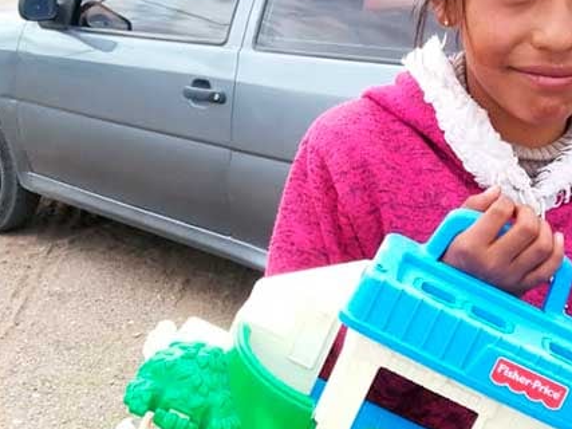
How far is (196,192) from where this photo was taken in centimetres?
429

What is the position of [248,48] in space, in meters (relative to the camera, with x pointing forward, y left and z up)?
(4.08, 0.14, 0.63)

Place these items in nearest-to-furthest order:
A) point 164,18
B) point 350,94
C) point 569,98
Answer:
point 569,98 < point 350,94 < point 164,18

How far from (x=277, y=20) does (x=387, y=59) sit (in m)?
0.56

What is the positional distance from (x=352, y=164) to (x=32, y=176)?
4096 millimetres

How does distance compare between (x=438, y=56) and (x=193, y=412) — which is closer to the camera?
(x=193, y=412)

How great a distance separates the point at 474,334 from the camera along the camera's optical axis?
906 millimetres

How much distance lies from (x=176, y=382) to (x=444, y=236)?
304 mm

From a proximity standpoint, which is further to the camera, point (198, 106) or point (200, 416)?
point (198, 106)

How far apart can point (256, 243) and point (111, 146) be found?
87cm

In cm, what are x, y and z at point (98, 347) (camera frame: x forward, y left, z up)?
(422, 74, -53)

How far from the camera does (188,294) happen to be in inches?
186

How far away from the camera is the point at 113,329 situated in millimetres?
4380

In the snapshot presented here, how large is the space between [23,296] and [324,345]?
12.7 ft

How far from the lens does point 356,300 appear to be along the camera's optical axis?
918 millimetres

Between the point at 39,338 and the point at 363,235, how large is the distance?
3274mm

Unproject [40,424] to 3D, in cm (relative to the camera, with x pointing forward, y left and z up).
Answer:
(364, 83, -71)

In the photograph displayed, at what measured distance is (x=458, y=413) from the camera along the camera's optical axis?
1243mm

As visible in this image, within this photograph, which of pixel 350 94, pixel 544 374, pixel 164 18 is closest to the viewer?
pixel 544 374

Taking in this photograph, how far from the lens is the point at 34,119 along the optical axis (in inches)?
196

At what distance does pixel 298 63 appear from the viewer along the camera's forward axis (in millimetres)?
3896

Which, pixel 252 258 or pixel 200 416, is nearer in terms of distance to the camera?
pixel 200 416

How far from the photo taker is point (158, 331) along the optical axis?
3.70 ft
